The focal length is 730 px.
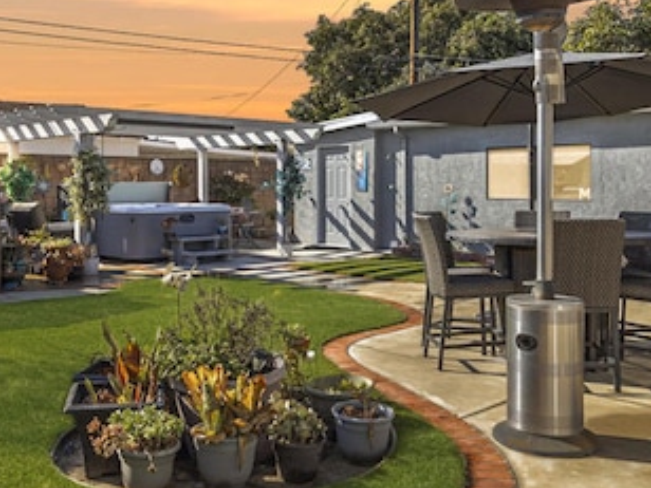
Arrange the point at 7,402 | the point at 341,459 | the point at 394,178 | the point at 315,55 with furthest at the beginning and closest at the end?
the point at 315,55, the point at 394,178, the point at 7,402, the point at 341,459

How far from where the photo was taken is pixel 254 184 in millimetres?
20251

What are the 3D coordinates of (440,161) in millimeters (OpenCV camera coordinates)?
(2030, -1488, 13055)

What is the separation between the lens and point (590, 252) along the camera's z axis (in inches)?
185

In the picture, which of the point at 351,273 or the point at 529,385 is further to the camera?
the point at 351,273

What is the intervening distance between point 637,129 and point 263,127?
20.6 ft

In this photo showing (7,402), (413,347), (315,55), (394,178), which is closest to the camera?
(7,402)

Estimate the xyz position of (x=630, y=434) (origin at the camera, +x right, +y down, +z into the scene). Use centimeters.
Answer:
(165, 102, 418)

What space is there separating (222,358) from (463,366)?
2375 millimetres

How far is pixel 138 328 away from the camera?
264 inches

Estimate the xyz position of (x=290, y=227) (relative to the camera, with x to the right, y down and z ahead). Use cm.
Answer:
(-74, -37, 1503)

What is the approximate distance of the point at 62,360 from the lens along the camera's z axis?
557cm

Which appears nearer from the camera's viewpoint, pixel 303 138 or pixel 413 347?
pixel 413 347

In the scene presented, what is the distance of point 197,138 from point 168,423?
11.1 metres

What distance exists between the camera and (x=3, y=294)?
29.4 feet

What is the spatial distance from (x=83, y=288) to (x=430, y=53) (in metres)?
19.2

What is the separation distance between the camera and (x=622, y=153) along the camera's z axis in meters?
10.9

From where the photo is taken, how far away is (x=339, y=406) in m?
3.81

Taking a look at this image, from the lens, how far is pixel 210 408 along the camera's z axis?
329cm

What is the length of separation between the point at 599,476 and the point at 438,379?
1.74m

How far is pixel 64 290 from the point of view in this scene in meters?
9.33

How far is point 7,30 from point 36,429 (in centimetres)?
1789

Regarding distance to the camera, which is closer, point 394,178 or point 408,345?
point 408,345
